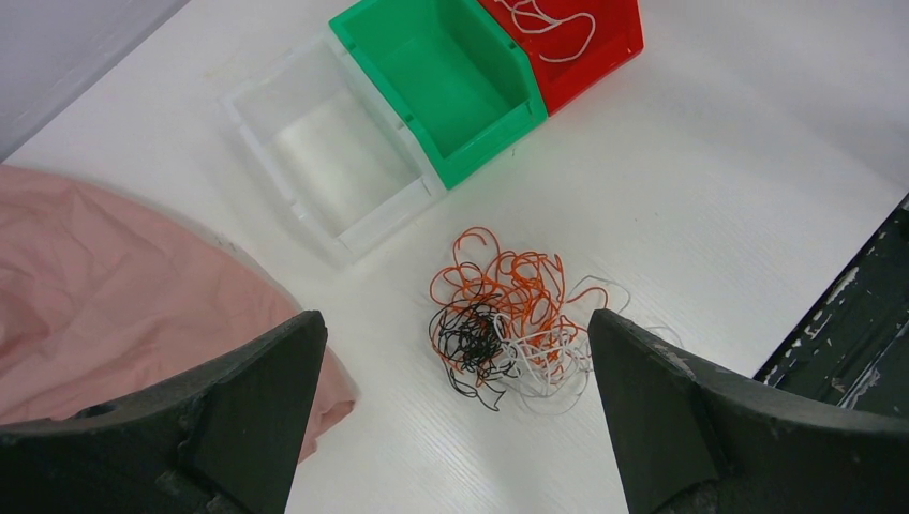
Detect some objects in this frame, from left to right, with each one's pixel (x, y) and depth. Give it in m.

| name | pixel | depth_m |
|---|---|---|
| pink cloth | [104, 297] | 0.422 |
| white plastic bin | [352, 172] | 0.470 |
| green plastic bin | [462, 87] | 0.481 |
| red plastic bin | [617, 38] | 0.438 |

